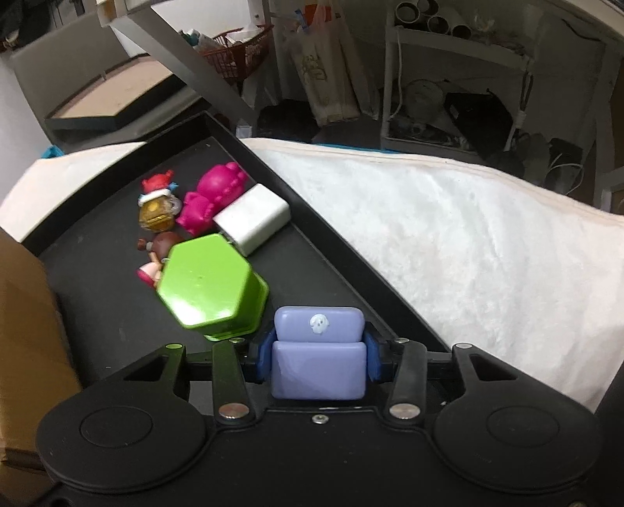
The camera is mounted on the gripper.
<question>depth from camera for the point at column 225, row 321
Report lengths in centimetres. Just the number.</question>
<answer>12.9</answer>
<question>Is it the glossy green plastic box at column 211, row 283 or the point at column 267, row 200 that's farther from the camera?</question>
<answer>point at column 267, row 200</answer>
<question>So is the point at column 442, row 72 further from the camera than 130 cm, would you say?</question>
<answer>nope</answer>
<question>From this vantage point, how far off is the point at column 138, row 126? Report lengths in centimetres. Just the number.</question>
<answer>42.0</answer>
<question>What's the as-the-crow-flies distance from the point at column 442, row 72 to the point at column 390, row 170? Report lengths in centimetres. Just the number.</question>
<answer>55.8</answer>
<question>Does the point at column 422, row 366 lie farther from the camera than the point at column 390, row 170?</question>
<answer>nope</answer>
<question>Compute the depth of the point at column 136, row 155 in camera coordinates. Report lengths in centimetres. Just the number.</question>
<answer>25.2</answer>
